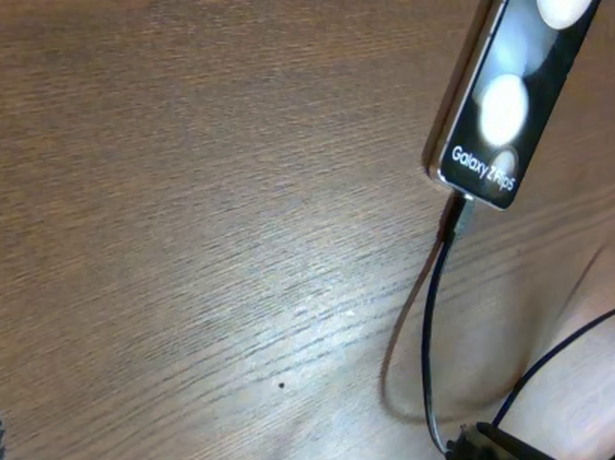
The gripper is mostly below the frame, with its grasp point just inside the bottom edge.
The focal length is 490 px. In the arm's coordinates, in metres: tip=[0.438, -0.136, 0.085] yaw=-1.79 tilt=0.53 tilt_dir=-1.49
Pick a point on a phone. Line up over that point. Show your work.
Phone: at (534, 29)
Spot straight below the gripper: (103, 293)
Offset right in the image ≈ 0.213 m
Offset up in the image ≈ 0.105 m
Image right, in the arm's axes = (cos(yaw), sin(yaw)) = (cos(-1.79), sin(-1.79)) = (-0.217, -0.976)
Image up, in the arm's axes = (-sin(yaw), cos(yaw)) = (0.976, -0.217)
Move = offset right × image right + offset up × image up = 0.213 × (-0.217, -0.976) + 0.105 × (0.976, -0.217) = (0.056, -0.231) m
Goal = tip + move = (0.438, -0.136) + (0.056, -0.231) = (0.494, -0.367) m
Distance to move = √(0.056² + (-0.231)²) = 0.238 m
Lined up before the move (within 0.02 m)? 0.238 ≥ 0.02, so no
